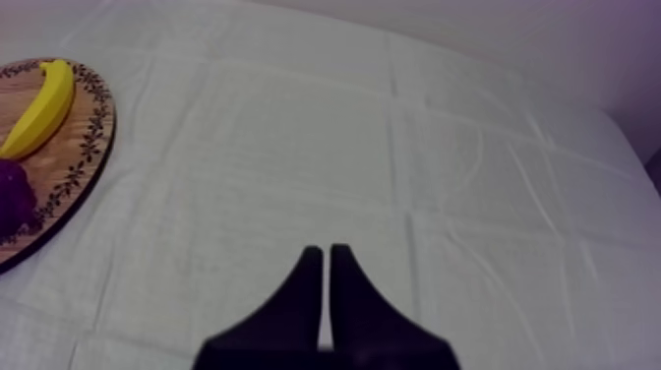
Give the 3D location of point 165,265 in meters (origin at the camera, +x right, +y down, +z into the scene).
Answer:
(-0.133, 0.060, 0.264)

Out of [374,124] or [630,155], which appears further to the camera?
[630,155]

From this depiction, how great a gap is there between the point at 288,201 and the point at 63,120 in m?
0.262

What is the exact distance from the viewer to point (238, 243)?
0.292 meters

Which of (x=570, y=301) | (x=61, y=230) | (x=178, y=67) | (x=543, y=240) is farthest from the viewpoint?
(x=178, y=67)

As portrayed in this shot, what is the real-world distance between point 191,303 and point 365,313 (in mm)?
219

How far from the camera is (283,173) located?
0.352 metres

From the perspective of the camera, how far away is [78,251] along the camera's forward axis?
9.82 inches

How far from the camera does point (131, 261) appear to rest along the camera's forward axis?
0.258 metres

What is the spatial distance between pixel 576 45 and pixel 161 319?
758 millimetres

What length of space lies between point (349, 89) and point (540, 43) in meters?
0.396

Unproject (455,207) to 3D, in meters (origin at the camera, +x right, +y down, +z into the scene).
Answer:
(0.115, 0.021, 0.373)

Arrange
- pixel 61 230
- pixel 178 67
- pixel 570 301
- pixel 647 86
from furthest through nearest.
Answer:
pixel 647 86
pixel 178 67
pixel 570 301
pixel 61 230

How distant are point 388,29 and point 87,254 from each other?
1.791 feet

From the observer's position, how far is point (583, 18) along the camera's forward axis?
55.0cm

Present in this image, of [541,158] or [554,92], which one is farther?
[554,92]

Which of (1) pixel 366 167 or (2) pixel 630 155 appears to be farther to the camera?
(2) pixel 630 155

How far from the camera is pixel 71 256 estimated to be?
0.802 ft

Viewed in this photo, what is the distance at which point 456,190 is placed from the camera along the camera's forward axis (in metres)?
0.390

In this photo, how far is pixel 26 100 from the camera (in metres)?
0.330

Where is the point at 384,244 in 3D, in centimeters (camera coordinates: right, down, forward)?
(3.7, 5.0, 32.6)

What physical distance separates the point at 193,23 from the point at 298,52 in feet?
0.553

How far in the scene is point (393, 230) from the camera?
0.337 meters
